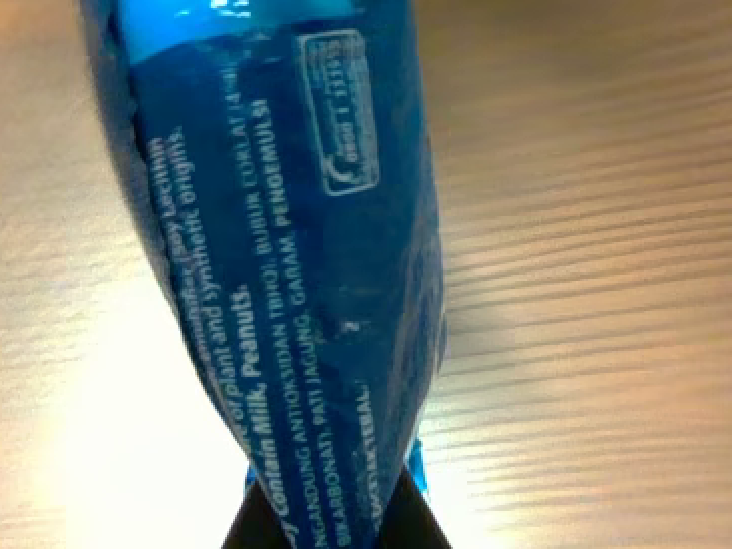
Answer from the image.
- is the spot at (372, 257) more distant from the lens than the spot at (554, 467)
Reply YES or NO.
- NO
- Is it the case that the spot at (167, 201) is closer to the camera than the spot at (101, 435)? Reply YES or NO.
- YES
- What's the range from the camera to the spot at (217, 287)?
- about 65 millimetres
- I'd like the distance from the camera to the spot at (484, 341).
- about 166 millimetres
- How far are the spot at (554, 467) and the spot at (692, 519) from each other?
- about 45 millimetres
